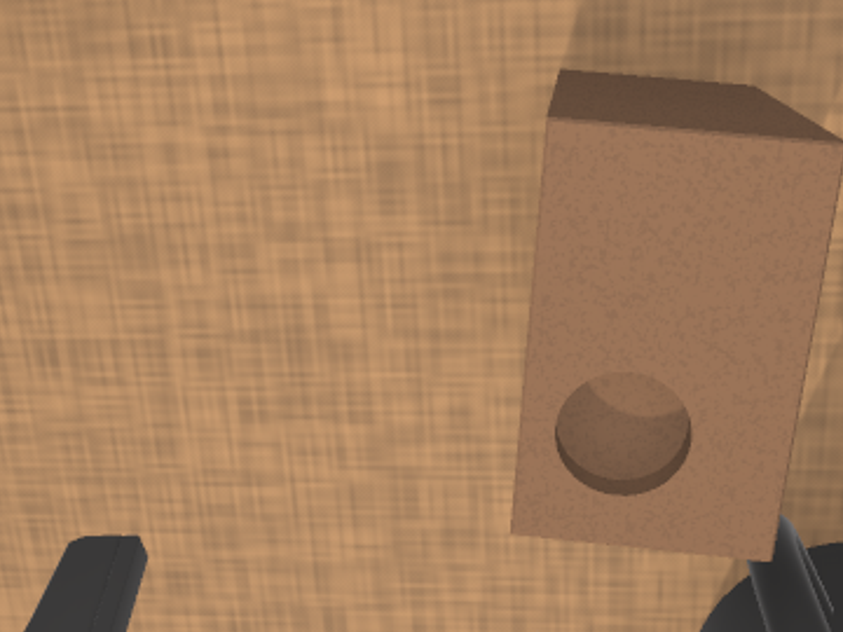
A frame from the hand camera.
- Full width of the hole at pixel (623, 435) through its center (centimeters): 2
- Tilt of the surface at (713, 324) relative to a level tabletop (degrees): 0
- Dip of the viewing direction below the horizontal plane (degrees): 69
